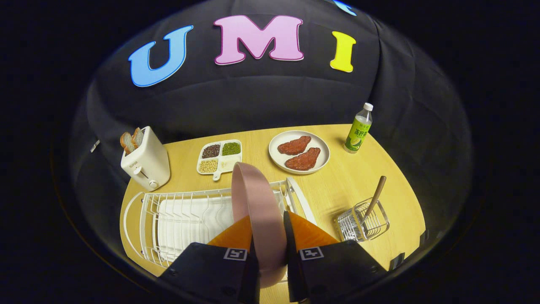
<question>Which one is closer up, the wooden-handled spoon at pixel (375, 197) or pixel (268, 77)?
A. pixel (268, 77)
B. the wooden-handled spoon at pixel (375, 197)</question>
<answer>B</answer>
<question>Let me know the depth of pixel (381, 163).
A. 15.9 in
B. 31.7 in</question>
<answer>A</answer>
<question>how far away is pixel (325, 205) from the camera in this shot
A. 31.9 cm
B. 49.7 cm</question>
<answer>A</answer>
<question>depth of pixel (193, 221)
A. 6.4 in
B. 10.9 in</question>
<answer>B</answer>
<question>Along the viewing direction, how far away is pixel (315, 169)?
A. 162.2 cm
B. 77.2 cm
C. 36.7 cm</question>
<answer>C</answer>
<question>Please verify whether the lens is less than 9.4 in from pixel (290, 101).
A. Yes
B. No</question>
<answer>B</answer>
